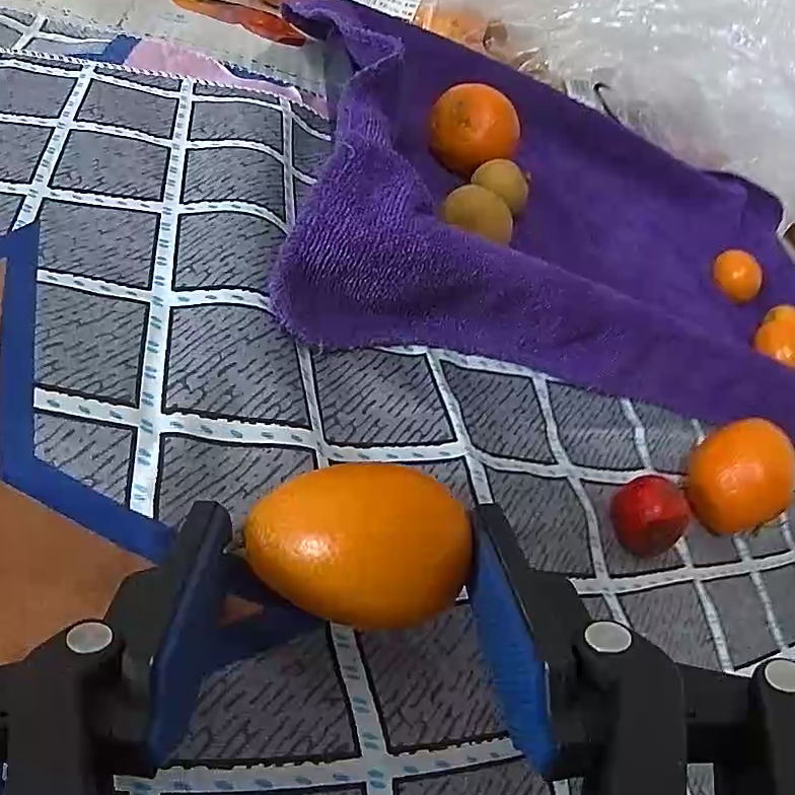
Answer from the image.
(1) To grasp the oval orange fruit at pixel x=365, y=545, what opening width is needed?
Solution: It's about 1.6 inches across.
(2) Which is the more faraway one, the purple towel or the oval orange fruit at pixel x=365, y=545?
Solution: The purple towel is the farther one.
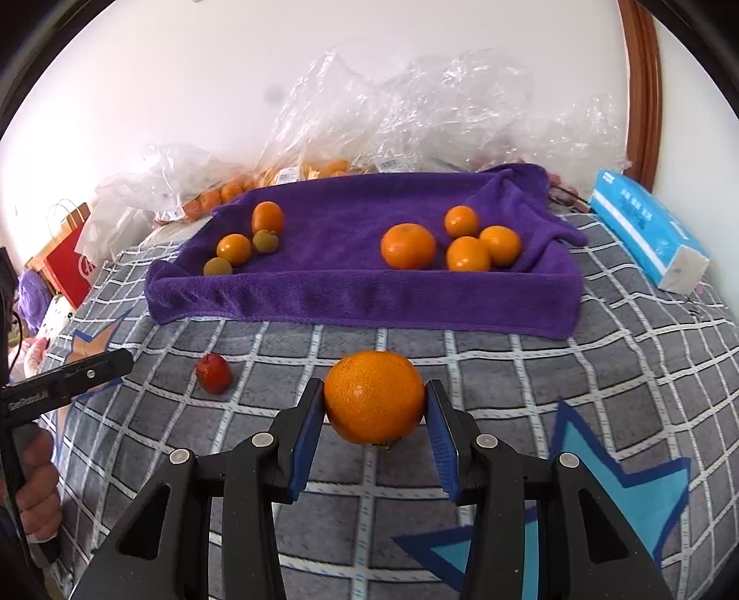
(3) To grasp the round orange at pixel x=373, y=392, what opening width is needed?
Solution: It's about 1.5 inches across.
(4) Which is the more faraway one, the purple towel at pixel x=327, y=273 or the round orange at pixel x=373, y=392?
Solution: The purple towel is the farther one.
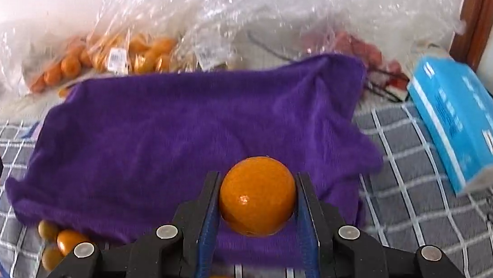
(5) To grasp the orange at pixel x=258, y=188, what opening width is needed?
Solution: It's about 1.1 inches across.
(6) Which is the more faraway one, the purple towel at pixel x=129, y=149 or the blue tissue pack?
Solution: The purple towel is the farther one.
